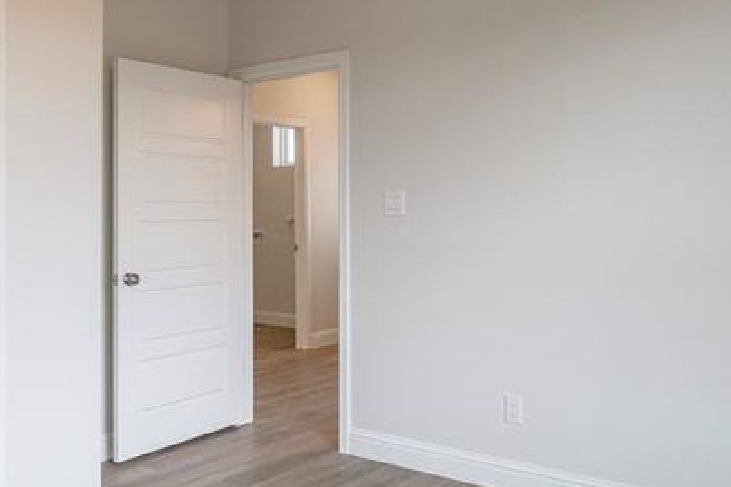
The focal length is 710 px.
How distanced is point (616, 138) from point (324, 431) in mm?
2504

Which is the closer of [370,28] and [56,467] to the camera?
[56,467]

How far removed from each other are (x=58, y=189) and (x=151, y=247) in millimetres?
1063

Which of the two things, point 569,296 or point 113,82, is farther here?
point 113,82

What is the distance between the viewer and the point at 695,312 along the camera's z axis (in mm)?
2764

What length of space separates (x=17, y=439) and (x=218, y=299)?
158 cm

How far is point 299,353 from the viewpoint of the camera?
6.71 m

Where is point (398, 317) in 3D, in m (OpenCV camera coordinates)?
(0.20, 0.38, 3.78)

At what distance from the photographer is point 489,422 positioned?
3460mm

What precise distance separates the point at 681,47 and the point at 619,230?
81 cm

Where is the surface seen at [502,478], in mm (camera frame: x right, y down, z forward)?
(672, 1113, 3412)

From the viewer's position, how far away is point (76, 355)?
3116mm

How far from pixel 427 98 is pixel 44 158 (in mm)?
1761

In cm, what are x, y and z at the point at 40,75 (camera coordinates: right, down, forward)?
(-127, -68, 293)

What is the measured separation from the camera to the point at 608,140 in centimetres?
297

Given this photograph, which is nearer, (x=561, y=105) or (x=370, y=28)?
(x=561, y=105)

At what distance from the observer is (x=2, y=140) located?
2.83m

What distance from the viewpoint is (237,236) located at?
4.48 m

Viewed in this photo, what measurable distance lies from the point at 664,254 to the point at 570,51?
0.99 m

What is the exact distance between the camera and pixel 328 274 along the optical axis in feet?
23.7

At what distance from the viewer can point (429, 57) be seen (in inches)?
140
